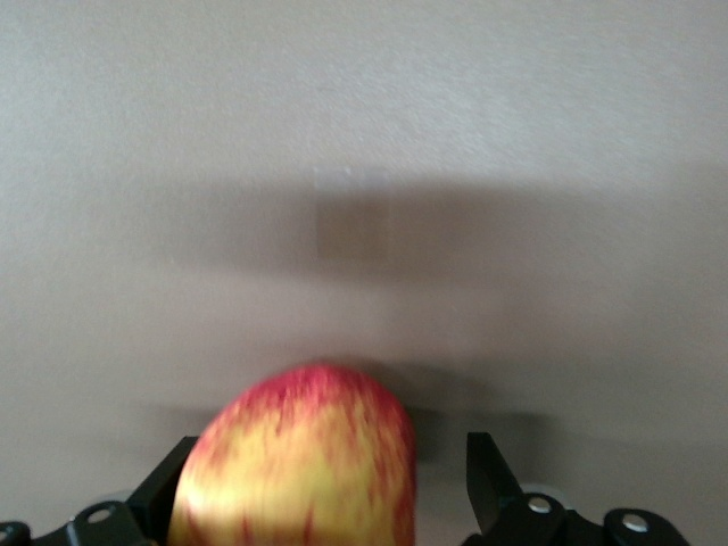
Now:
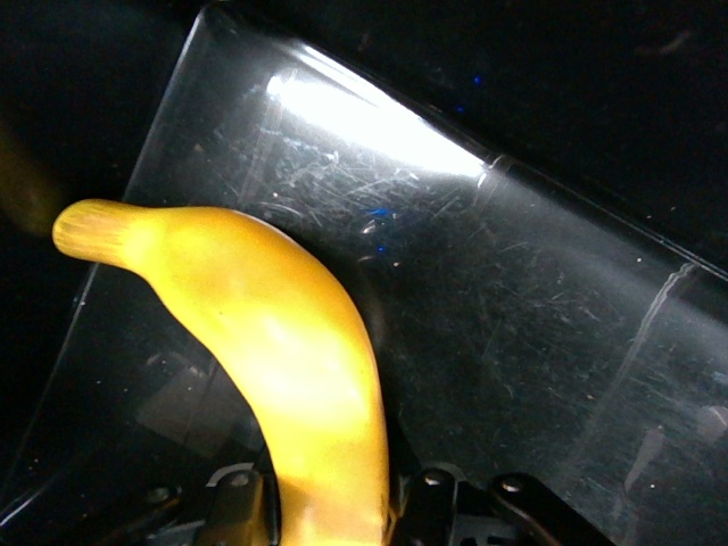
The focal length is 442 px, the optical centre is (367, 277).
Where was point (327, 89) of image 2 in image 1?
out of view
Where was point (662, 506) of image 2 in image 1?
out of view
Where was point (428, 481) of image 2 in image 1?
on the gripper
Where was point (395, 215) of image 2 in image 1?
out of view
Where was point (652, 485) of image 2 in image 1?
out of view
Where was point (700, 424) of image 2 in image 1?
out of view
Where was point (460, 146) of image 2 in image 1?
out of view
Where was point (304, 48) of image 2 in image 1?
out of view
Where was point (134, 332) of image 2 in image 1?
out of view
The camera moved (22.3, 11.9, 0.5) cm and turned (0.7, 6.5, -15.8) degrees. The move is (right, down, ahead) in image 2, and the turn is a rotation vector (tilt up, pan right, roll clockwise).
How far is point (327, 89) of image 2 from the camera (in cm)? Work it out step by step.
In image 1: out of view, so can't triangulate
Depth ≈ 13.5 cm
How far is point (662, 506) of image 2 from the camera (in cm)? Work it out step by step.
In image 1: out of view, so can't triangulate
Depth ≈ 15.5 cm
